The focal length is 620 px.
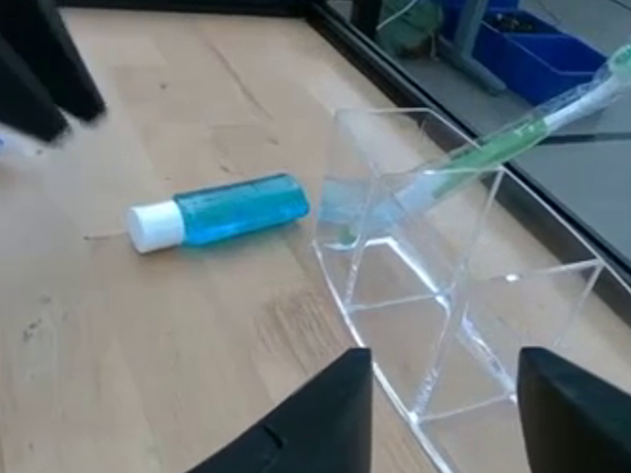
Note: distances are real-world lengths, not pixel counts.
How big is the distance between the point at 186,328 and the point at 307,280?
0.220 ft

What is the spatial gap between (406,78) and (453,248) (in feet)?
0.68

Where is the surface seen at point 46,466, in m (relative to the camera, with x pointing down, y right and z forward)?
(0.078, -0.090, 0.214)

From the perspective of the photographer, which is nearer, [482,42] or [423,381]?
[423,381]

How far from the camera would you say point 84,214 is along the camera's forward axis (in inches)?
12.83

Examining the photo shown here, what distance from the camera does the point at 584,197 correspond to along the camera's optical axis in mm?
2263

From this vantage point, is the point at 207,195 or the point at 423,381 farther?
the point at 207,195

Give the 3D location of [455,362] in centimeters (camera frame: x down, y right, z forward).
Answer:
(6.0, 6.7, 28.2)

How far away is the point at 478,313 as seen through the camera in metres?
0.31

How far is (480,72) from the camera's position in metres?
2.99

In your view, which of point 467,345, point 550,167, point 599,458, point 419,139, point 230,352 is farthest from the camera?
point 550,167

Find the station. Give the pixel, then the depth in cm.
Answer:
(478, 358), 28.6 cm

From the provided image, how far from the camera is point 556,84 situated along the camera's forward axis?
2752mm

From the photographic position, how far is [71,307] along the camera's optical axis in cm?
27.5

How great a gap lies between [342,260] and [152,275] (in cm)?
9.6

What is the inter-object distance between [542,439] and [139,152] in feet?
1.10

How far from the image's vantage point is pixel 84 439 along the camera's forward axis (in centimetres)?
22.4

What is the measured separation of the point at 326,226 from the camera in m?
0.35
